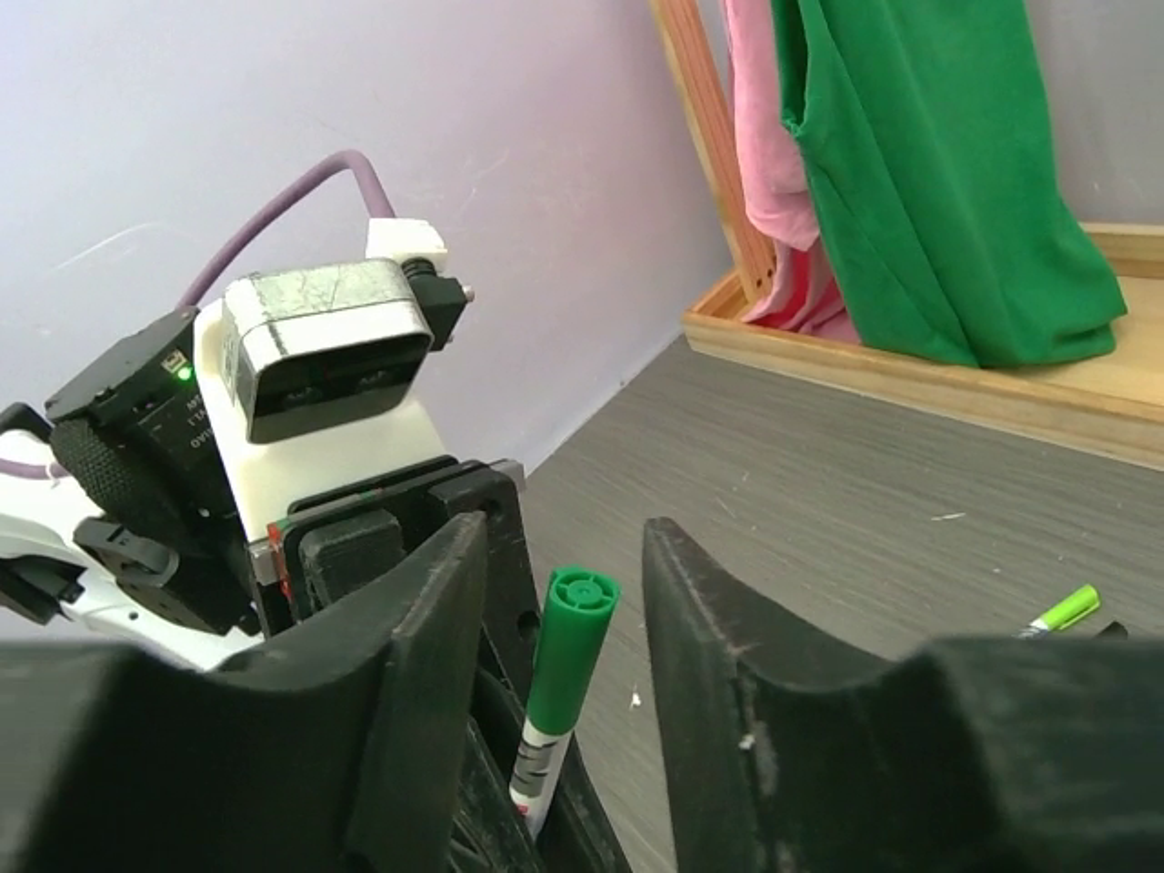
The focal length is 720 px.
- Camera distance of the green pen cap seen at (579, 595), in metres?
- Maybe 0.121 metres.
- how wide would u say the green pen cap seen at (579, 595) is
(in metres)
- It measures about 0.011 metres.
